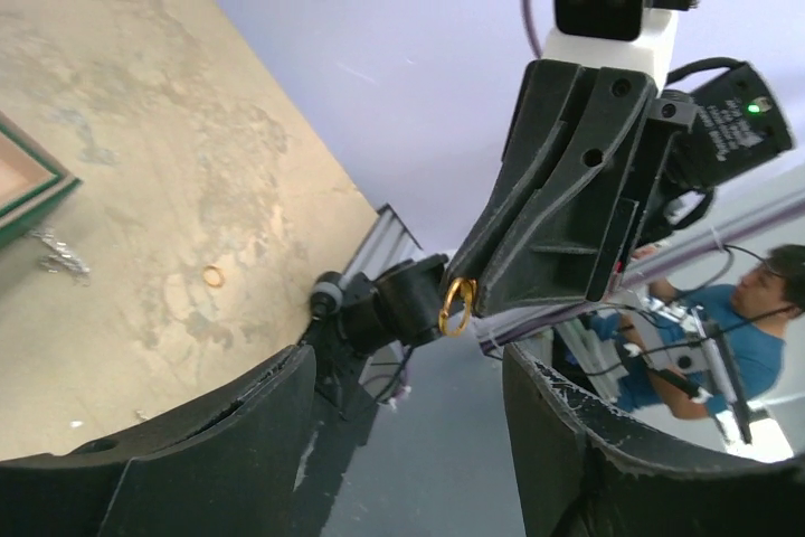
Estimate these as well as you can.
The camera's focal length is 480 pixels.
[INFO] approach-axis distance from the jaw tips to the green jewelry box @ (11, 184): 15.1cm.
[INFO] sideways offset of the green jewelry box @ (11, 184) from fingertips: Left 24.5cm.
